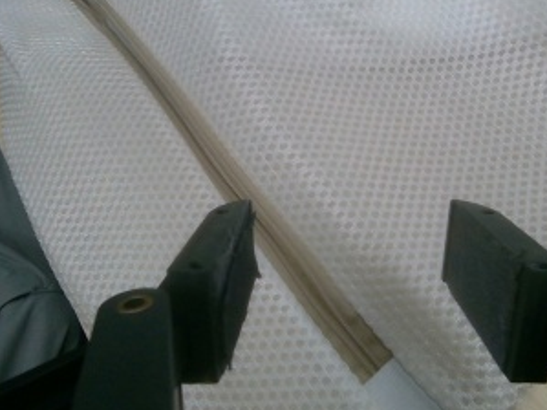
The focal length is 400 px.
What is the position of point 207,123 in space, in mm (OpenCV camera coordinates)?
(-31, -39, 192)

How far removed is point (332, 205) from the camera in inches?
6.27

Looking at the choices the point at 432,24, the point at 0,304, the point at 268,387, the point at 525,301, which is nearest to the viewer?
the point at 525,301

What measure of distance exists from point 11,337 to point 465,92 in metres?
0.27

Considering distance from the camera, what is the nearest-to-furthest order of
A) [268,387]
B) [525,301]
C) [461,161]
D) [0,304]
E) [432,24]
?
1. [525,301]
2. [268,387]
3. [461,161]
4. [432,24]
5. [0,304]

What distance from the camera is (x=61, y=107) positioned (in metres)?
0.20

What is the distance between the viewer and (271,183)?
0.17 metres

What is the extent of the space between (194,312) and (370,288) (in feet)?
0.30

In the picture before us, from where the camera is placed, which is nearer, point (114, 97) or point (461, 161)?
point (461, 161)

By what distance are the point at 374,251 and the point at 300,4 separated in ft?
0.46

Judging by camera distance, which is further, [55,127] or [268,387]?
[55,127]

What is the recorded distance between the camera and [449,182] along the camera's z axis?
6.31 inches

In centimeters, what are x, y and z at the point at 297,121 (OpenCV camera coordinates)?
(1.1, -3.8, 18.3)

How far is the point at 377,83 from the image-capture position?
0.612 ft

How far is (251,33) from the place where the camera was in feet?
0.68

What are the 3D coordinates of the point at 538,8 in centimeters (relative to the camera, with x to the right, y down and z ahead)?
(12.5, -9.3, 17.4)

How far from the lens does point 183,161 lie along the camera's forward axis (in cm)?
17.8

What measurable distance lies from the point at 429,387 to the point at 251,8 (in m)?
0.20

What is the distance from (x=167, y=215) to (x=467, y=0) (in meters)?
0.17

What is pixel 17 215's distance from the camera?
0.28 meters

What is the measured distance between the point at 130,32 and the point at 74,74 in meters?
0.04

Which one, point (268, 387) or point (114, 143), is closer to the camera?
point (268, 387)

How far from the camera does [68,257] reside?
171 mm
